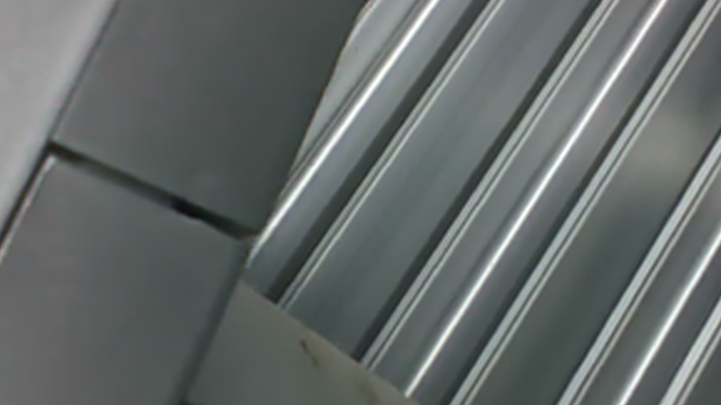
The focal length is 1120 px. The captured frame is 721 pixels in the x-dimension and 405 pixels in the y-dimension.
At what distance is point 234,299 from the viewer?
1.293ft

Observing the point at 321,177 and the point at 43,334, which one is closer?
the point at 43,334

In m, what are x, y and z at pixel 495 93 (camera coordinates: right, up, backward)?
(0.054, 0.043, -0.443)

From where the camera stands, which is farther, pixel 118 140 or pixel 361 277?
pixel 361 277

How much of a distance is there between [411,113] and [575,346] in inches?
4.53

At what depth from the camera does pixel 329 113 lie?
0.418m

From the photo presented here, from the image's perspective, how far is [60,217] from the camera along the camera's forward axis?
116 millimetres

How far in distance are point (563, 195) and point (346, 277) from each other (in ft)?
0.323

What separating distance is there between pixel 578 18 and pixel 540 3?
0.018 meters

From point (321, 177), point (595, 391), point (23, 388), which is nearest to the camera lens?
point (23, 388)

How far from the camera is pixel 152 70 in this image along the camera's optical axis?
0.120 m

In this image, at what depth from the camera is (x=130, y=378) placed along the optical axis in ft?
0.388

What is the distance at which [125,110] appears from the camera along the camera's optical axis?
11.8 centimetres

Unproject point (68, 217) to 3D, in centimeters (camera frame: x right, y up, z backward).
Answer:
(-3.0, -0.2, -11.6)

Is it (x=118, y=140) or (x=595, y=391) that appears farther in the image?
(x=595, y=391)

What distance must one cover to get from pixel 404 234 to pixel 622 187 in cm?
10.0

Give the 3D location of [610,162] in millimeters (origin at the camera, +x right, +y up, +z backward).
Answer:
(103, 16, -459)

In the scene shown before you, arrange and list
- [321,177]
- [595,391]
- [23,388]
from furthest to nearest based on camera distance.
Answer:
1. [595,391]
2. [321,177]
3. [23,388]

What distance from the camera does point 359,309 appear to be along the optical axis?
1.366ft

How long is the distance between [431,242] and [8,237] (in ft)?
1.054

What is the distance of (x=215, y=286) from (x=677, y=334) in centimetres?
37.6

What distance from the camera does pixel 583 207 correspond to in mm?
454

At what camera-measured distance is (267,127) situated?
12.4cm
